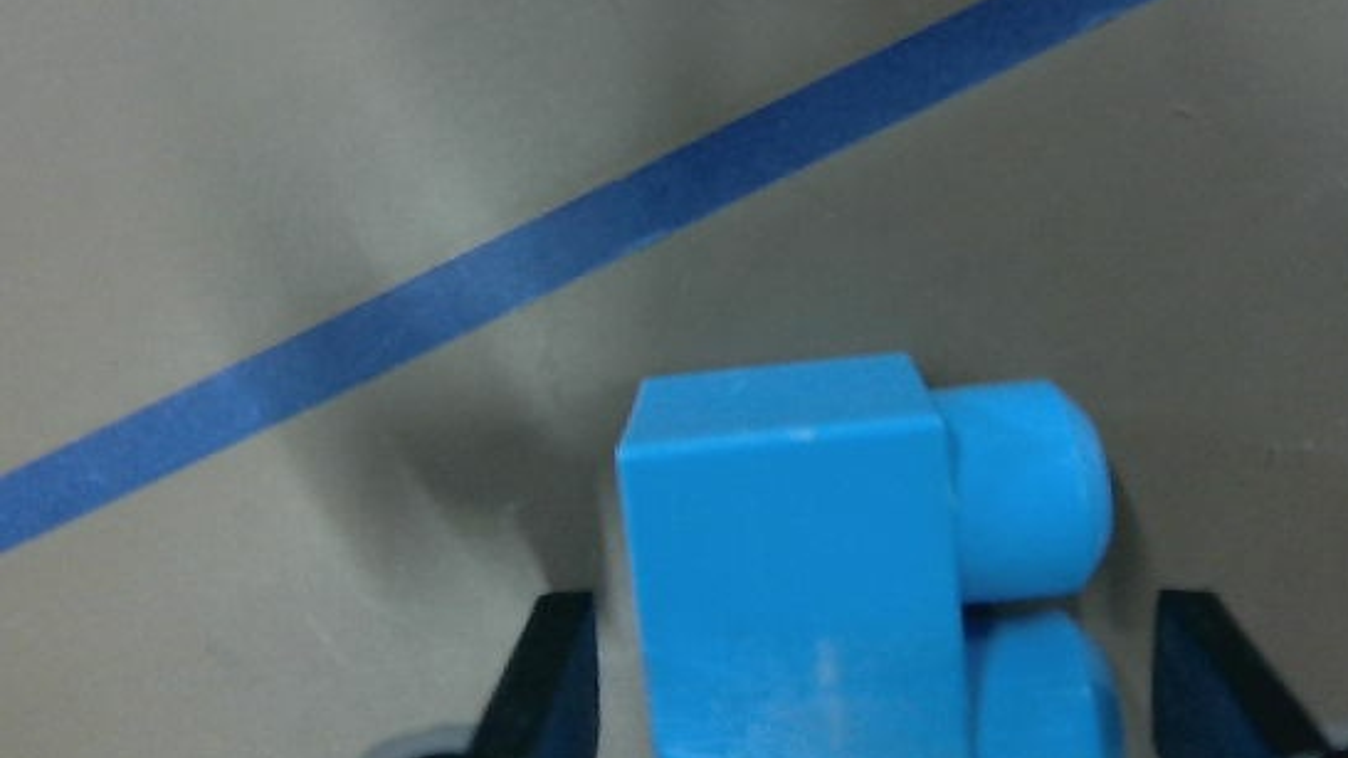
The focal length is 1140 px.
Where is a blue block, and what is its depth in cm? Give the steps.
Position in the image: (820, 512)
Edges: (636, 585), (1083, 581)
Apparent size = sqrt((1083 - 636)^2 + (585 - 581)^2) = 447 px
True size ≈ 5.3 cm
Depth = focal length * true size / apparent size = 1140 * 5.3 / 447 = 13.5 cm
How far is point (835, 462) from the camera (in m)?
0.126
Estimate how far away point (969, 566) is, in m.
0.132
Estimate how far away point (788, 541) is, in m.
0.127
